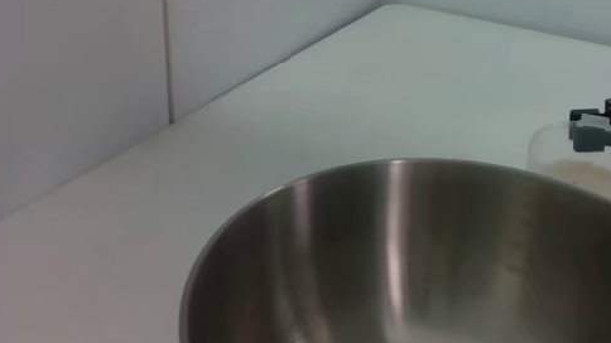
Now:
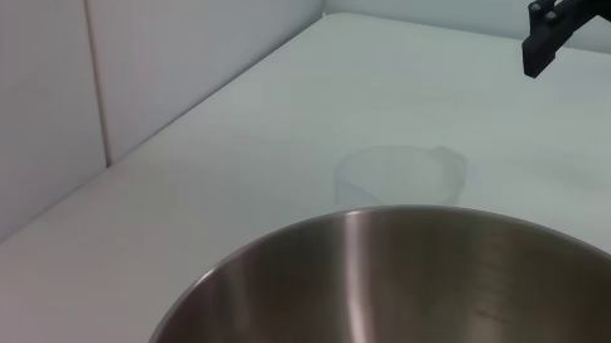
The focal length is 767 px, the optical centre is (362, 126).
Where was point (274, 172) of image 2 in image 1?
[324, 139]
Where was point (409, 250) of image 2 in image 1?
[446, 203]
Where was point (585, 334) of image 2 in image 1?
[604, 290]
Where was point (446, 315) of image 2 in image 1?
[476, 266]
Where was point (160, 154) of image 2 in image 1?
[220, 116]
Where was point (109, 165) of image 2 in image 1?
[171, 123]
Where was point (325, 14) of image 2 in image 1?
[382, 4]
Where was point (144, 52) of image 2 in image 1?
[213, 20]
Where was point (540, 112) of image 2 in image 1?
[582, 107]
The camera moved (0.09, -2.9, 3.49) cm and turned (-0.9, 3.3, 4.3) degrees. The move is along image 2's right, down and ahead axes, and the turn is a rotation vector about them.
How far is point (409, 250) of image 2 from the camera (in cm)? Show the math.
In image 1: (446, 203)
Lens distortion: small
Corrected for the turn = (446, 203) rotated by (0.9, -3.3, -4.3) degrees = (407, 186)
Parallax in y = 186 - 250 = -64 px
Pixels from centre = 186 - 126 = 60 px
Depth = (focal length * move down - pixels from centre * move ahead) / parallax = (767 * (-2.9) - 60 * 3.49) / (-64) = (-2224.3 - 209.4) / (-64) = -2433.7 / (-64) = 38.0 cm
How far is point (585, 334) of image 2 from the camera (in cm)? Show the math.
In image 1: (604, 290)
Lens distortion: small
Corrected for the turn = (604, 290) rotated by (0.9, -3.3, -4.3) degrees = (566, 258)
Parallax in y = 258 - 334 = -76 px
Pixels from centre = 258 - 126 = 132 px
Depth = (focal length * move down - pixels from centre * move ahead) / parallax = (767 * (-2.9) - 132 * 3.49) / (-76) = (-2224.3 - 460.68) / (-76) = -2684.98 / (-76) = 35.3 cm
